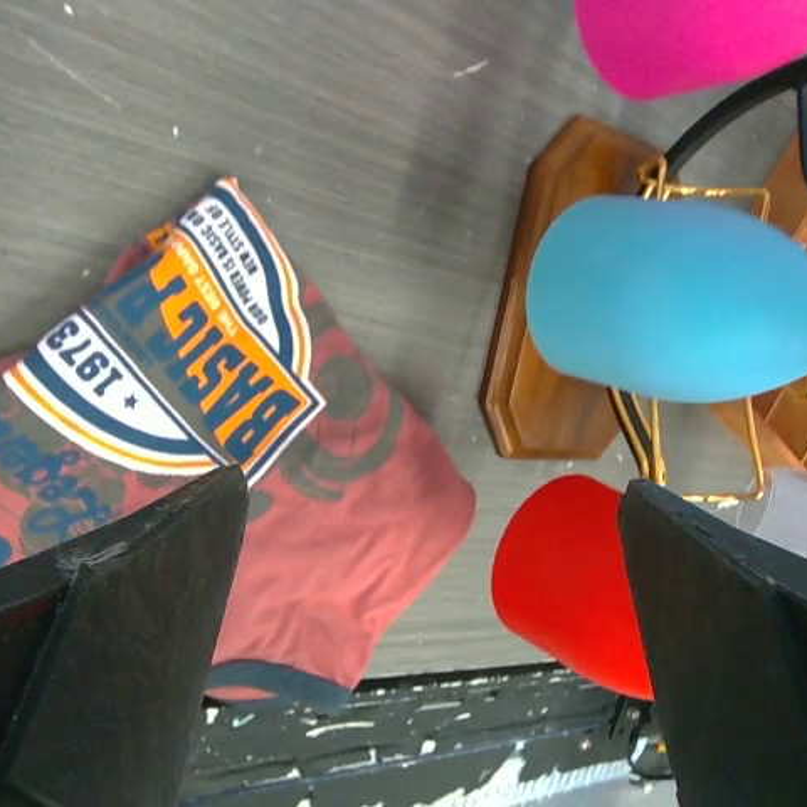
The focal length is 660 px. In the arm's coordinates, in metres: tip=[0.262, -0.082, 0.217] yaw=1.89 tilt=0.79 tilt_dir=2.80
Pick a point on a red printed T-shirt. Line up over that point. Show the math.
Red printed T-shirt: pixel (207, 360)
Going straight down, the gripper lands at: (221, 341)
Error right in the picture ≈ -0.008 m
Error up in the picture ≈ -0.007 m
Picture right, in the arm's axes = (cos(yaw), sin(yaw)) = (cos(1.89), sin(1.89)) = (-0.314, 0.949)
Picture up, in the arm's axes = (-sin(yaw), cos(yaw)) = (-0.949, -0.314)
Move = error right · picture right + error up · picture up = -0.008 · (-0.314, 0.949) + (-0.007) · (-0.949, -0.314) = (0.009, -0.005) m
New position = tip + move = (0.262, -0.082) + (0.009, -0.005) = (0.271, -0.087) m
Distance to move = √(0.009² + (-0.005)²) = 0.010 m
Lined up already (within 0.02 m)? 0.010 < 0.02, so yes
